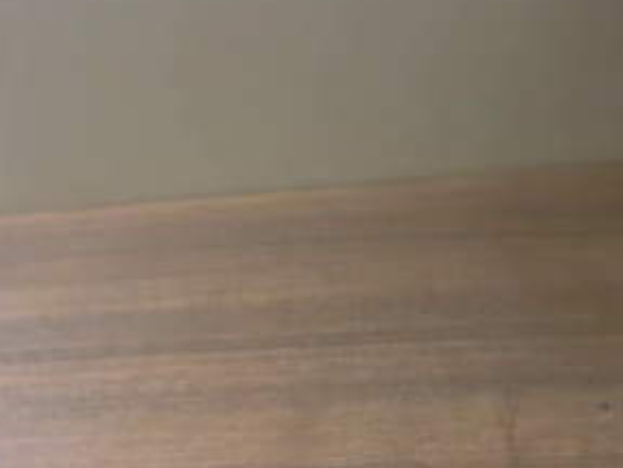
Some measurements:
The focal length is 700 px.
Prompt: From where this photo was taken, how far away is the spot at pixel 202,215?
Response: 61.0 centimetres

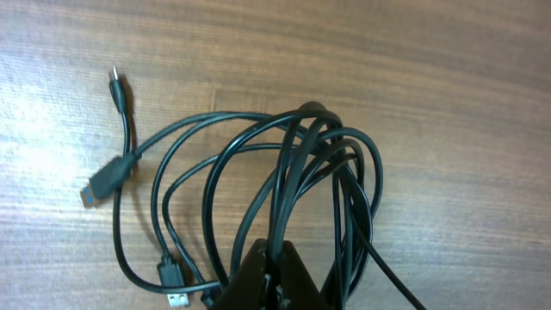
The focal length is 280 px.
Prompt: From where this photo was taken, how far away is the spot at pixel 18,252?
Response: 15.9 centimetres

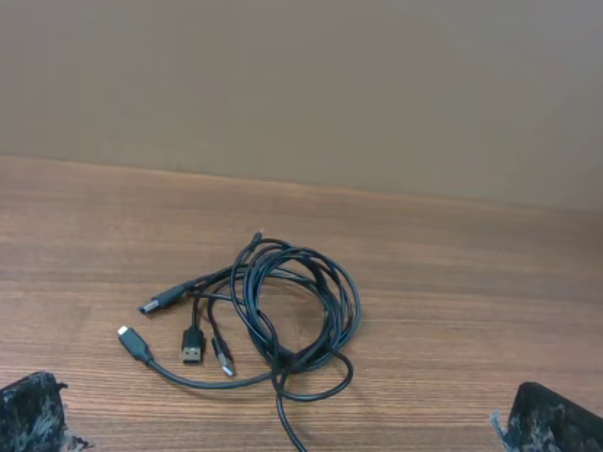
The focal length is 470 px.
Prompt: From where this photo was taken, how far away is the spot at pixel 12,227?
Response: 43.4 centimetres

